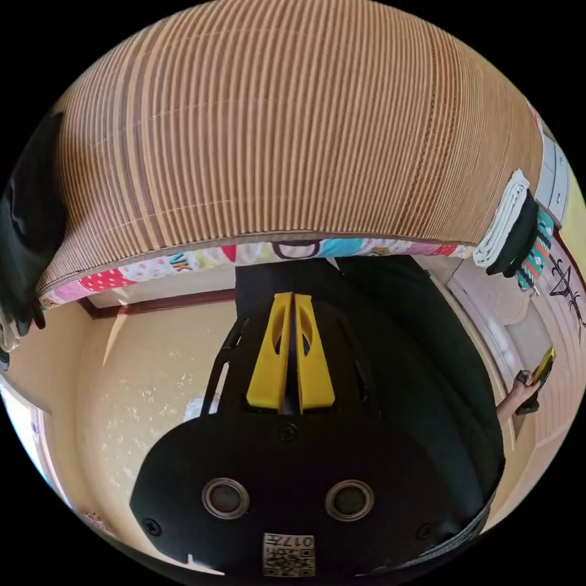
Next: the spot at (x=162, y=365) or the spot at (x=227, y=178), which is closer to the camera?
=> the spot at (x=227, y=178)
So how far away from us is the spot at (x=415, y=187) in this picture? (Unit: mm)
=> 172 mm
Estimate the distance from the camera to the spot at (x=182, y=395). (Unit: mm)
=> 647 mm
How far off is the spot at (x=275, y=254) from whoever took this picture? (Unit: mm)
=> 217 mm
